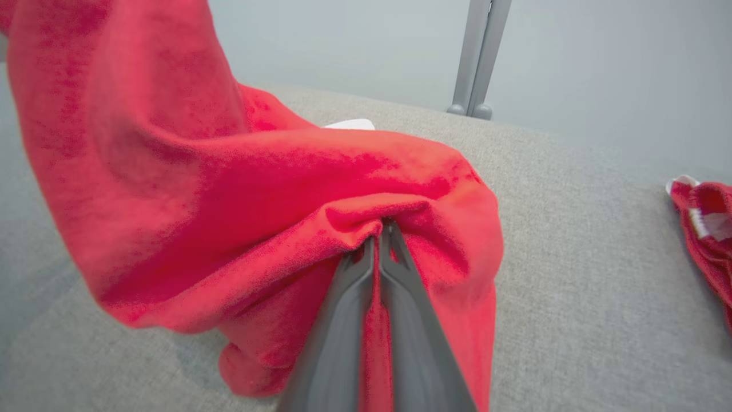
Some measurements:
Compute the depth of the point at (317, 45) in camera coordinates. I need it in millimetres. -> about 647 millimeters
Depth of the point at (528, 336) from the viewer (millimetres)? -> about 141 millimeters
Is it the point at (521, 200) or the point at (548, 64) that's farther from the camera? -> the point at (548, 64)
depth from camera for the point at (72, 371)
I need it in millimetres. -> about 141 millimeters
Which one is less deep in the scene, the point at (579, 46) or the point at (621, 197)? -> the point at (621, 197)
